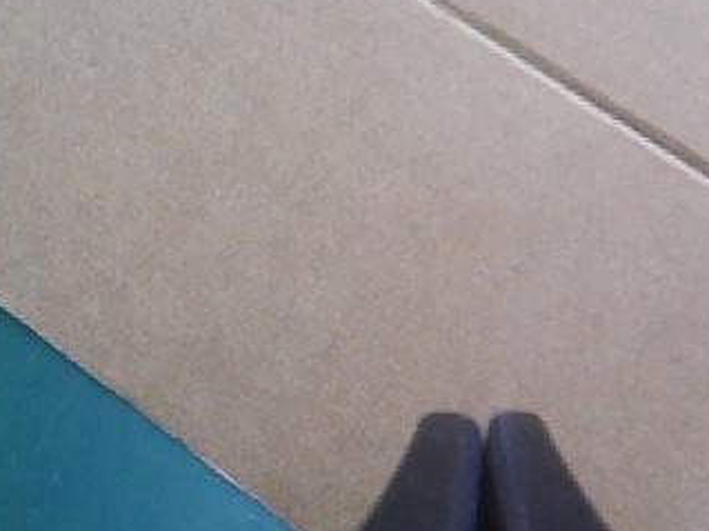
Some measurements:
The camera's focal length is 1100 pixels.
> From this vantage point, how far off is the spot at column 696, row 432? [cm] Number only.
19.7
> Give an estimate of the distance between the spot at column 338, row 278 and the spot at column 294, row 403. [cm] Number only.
2.5
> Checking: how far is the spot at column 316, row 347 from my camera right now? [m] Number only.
0.211
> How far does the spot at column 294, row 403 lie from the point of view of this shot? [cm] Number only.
20.9
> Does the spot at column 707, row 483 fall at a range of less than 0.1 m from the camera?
no
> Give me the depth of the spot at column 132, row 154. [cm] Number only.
22.5
